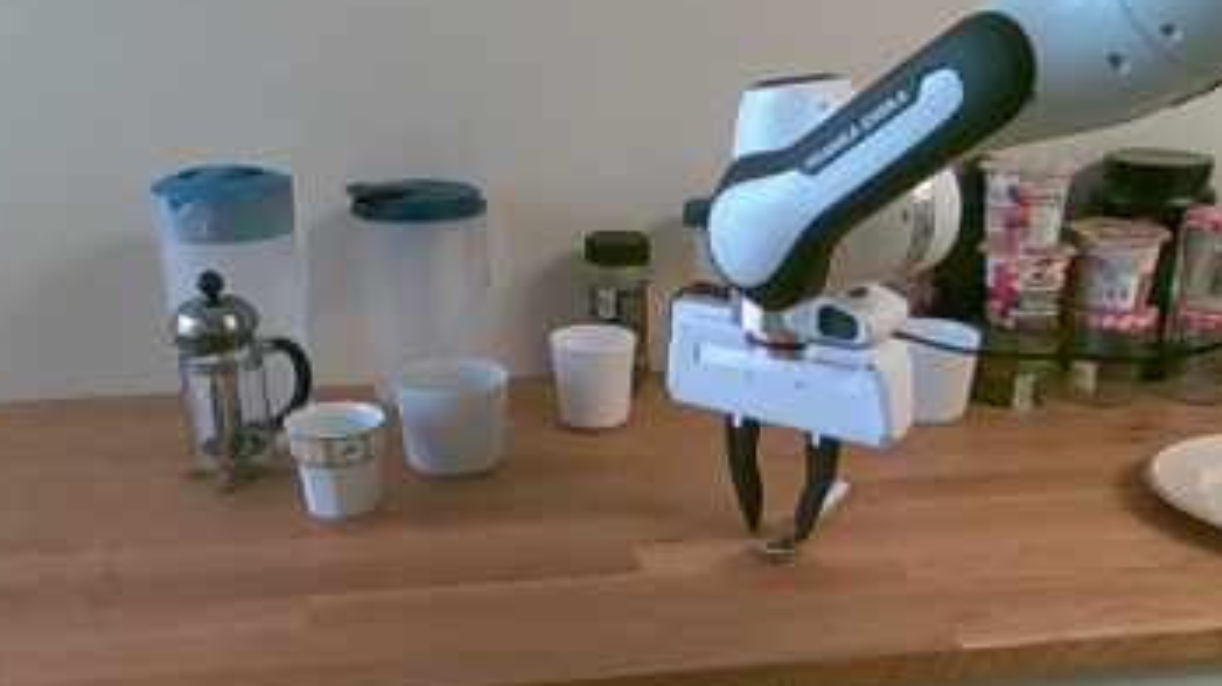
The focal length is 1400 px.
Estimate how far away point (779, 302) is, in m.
0.884
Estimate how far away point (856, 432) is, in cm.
102.9
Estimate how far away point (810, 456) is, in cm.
107.1
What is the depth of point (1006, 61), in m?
0.728
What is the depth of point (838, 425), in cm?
103.6
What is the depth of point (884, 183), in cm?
79.5
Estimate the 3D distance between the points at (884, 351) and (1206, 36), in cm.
34.7
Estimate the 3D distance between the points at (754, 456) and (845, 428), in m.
0.105
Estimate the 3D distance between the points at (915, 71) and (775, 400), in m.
0.338
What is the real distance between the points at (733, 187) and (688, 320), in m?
0.219
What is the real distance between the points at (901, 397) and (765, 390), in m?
0.107
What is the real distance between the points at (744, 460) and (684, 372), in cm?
8.4
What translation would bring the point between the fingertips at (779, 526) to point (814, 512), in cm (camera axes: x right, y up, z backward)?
2.3, 1.1, 4.0
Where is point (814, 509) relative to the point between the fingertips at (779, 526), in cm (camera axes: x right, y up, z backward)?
2.3, 1.3, 4.1
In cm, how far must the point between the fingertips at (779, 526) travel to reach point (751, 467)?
5.4
